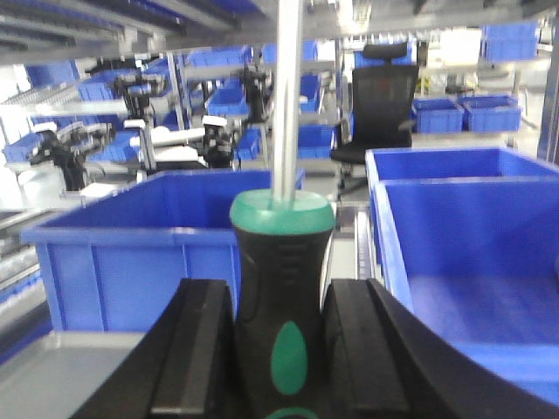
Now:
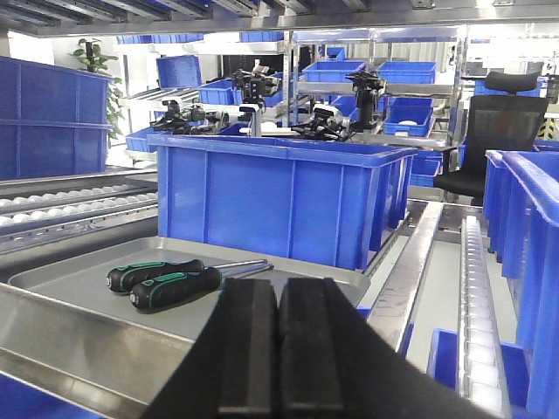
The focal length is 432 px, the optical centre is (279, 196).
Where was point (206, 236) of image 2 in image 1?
[106, 323]
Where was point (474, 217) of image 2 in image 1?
[364, 213]
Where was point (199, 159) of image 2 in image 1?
[83, 251]
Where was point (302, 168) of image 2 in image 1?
[192, 250]
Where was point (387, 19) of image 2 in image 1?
[257, 38]
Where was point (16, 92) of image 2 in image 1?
out of view
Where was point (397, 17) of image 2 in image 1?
[267, 36]
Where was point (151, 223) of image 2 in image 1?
[44, 306]
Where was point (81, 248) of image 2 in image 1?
out of view
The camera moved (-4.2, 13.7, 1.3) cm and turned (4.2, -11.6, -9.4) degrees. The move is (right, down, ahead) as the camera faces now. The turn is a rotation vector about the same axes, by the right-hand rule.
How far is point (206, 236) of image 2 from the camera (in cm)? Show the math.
In image 1: (106, 323)
Lens distortion: small
Corrected for the turn = (106, 323) rotated by (-4.2, 11.6, 9.4) degrees = (178, 327)
Disparity in y = 327 - 236 = 91 px
Pixels from centre = 327 - 196 = 131 px
Depth = (focal length * move down - pixels from centre * move ahead) / disparity = (432 * 13.7 - 131 * 1.3) / 91 = (5918.4 - 170.3) / 91 = 5748.1 / 91 = 63.2 cm
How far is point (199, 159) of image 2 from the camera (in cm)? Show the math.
In image 1: (83, 251)
Lens distortion: small
Corrected for the turn = (83, 251) rotated by (-4.2, 11.6, 9.4) degrees = (171, 255)
Disparity in y = 255 - 159 = 96 px
Pixels from centre = 255 - 196 = 59 px
Depth = (focal length * move down - pixels from centre * move ahead) / disparity = (432 * 13.7 - 59 * 1.3) / 96 = (5918.4 - 76.7) / 96 = 5841.7 / 96 = 60.9 cm
